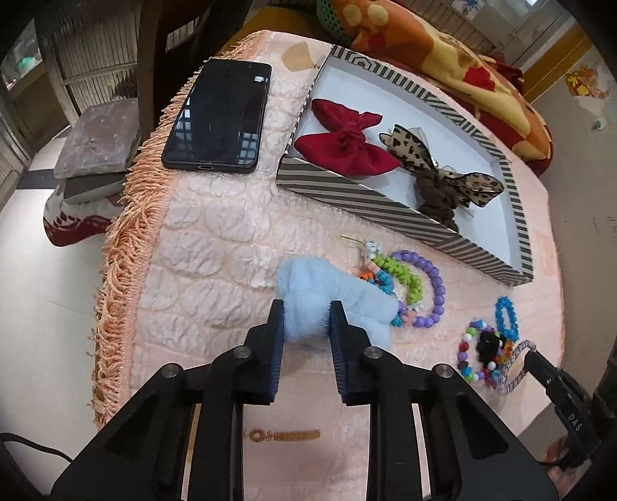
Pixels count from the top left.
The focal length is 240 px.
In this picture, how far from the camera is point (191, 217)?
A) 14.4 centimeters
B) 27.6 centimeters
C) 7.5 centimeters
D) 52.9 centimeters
A
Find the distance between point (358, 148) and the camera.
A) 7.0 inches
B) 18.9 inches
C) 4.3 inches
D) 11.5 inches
A
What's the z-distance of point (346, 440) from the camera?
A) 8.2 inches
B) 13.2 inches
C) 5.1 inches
C
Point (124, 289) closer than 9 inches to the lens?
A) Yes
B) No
A
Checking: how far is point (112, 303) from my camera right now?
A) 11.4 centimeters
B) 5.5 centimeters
A
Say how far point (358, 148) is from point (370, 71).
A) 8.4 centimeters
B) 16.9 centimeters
B
